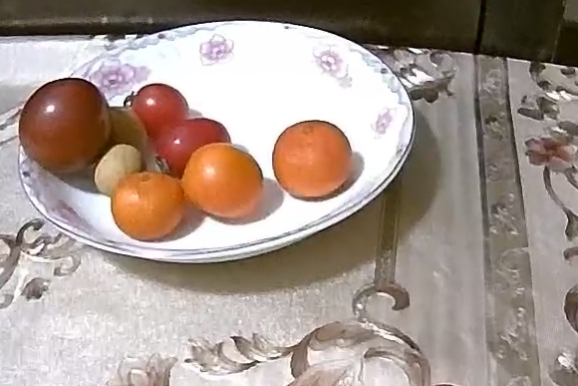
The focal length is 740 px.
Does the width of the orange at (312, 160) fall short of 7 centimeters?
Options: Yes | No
Yes
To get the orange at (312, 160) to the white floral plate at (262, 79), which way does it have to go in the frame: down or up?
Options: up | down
up
